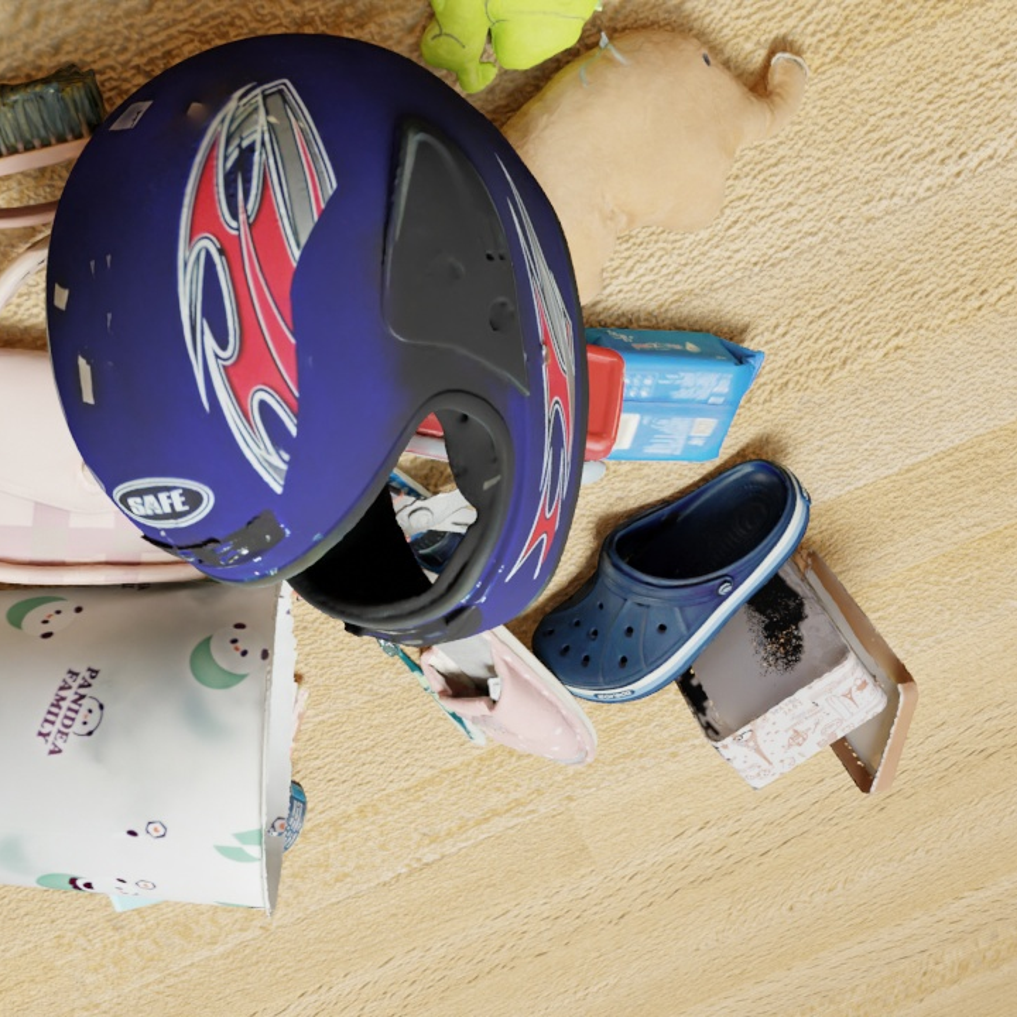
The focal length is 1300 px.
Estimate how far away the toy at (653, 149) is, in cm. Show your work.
Edge pixels: (558, 218), (805, 60)
Physical size: about 17.6 cm
Size in pixels = sqrt((805 - 558)^2 + (218 - 60)^2) = 293 px
Depth = focal length * physical size / size in pixels = 1300 * 17.6 / 293 = 78.1 cm
